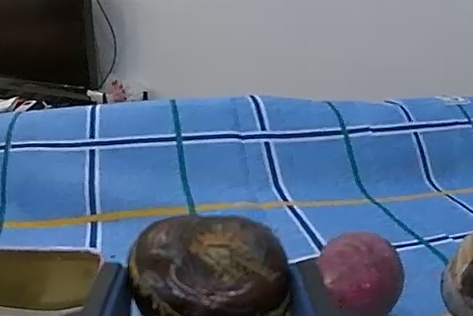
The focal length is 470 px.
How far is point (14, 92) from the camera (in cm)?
205.4
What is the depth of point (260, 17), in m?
1.50
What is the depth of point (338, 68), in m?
1.42
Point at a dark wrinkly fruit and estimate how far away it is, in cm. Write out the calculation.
Pixel: (211, 281)
Edges: (130, 280), (289, 283)
Size in pixels = √((289 − 130)² + (283 − 280)²) = 159 px
Real size ≈ 3.8 cm
Distance = focal length × real size ÷ size in pixels = 470 × 3.8 ÷ 159 = 11.2 cm
